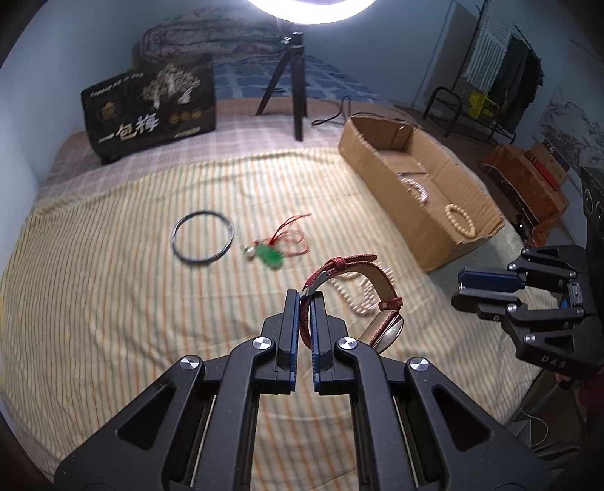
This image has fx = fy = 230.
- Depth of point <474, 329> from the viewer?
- From the viewpoint of this photo, point <474, 329> is 8.3 inches away.
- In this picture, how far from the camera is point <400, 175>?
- The camera sees point <400, 175> at a depth of 14.1 inches.
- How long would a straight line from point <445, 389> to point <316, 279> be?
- A string stretched from point <445, 389> to point <316, 279> would measure 3.2 inches.
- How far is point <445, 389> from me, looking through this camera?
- Point <445, 389> is at a depth of 2.0 inches.
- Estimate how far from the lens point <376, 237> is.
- Point <376, 237> appears at a camera distance of 10.6 inches.
